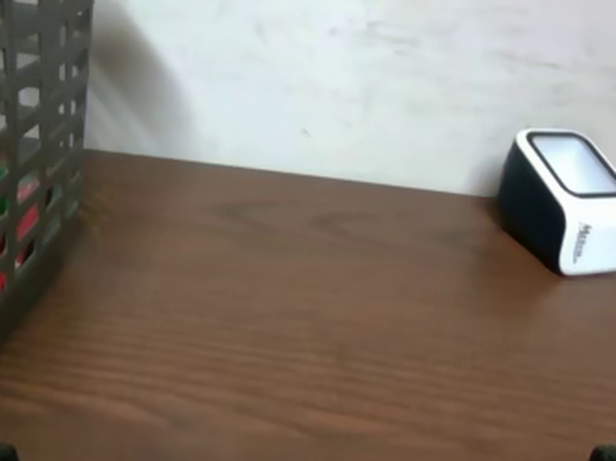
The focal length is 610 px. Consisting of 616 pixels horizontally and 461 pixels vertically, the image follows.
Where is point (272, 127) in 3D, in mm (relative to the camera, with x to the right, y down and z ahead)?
(-35, -101, 604)

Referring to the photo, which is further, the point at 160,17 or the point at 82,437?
the point at 160,17

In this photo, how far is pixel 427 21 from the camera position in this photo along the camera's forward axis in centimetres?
55.8

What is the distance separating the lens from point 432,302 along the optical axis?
0.448 meters

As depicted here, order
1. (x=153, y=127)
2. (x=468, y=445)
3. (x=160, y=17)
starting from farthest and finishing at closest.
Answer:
(x=153, y=127) → (x=160, y=17) → (x=468, y=445)

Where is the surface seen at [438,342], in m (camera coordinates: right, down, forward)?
(0.087, 0.076, 0.404)

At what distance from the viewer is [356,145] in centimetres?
61.3

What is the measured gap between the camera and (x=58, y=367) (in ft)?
1.102

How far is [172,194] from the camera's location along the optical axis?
0.546 metres

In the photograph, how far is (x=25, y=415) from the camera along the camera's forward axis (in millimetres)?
302

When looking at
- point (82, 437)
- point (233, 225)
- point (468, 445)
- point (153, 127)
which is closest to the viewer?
point (82, 437)

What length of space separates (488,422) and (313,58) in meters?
0.368

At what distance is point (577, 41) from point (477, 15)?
99 millimetres

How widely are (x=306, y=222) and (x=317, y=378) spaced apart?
20.0 cm

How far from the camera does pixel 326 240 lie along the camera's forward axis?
20.09 inches

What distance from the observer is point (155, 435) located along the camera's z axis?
11.89 inches

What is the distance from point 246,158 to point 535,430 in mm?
385

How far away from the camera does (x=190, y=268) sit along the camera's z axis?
44.4 cm

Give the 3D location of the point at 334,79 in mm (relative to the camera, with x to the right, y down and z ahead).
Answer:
(24, -143, 581)

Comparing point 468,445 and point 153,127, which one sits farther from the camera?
point 153,127

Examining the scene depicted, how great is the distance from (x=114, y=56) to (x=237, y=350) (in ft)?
1.107

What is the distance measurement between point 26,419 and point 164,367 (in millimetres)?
78

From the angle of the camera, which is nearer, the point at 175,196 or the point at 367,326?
the point at 367,326
